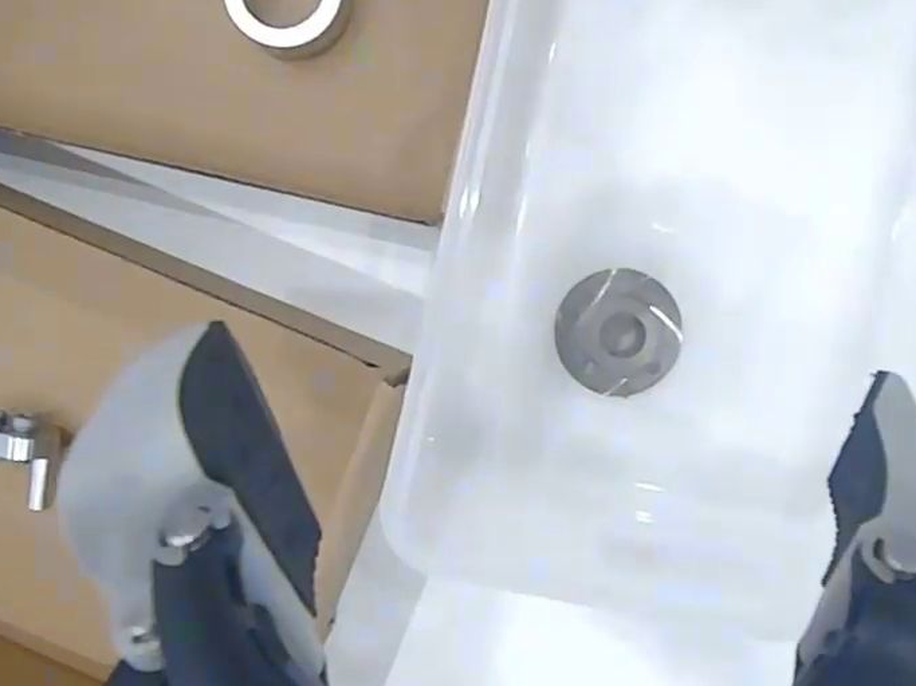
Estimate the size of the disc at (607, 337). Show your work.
True span ≈ 5.3 cm
Endpoints: (561, 361), (675, 304)
Span in pixels = √((675 - 561)² + (361 - 304)²) = 127 px
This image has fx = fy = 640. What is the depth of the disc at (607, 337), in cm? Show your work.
Distance from the camera = focal length × true span / span in pixels = 640 × 5.3 / 127 = 26.7 cm
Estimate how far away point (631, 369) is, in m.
0.27
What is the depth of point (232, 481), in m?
0.10
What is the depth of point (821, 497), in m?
0.29
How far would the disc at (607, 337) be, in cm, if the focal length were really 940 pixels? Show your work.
Distance from the camera = focal length × true span / span in pixels = 940 × 5.3 / 127 = 39.2 cm
